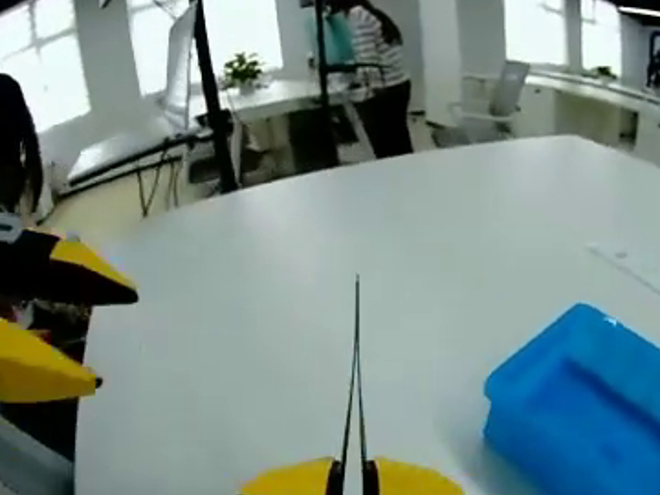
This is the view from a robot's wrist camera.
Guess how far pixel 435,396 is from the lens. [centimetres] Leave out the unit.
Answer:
25.3
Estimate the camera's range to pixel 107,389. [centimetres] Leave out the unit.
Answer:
28.1
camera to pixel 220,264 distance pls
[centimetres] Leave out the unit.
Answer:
45.0
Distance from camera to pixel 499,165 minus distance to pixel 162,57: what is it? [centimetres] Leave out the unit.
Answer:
-274.6
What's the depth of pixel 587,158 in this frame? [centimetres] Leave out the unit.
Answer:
72.8
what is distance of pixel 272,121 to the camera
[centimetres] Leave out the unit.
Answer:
273.7
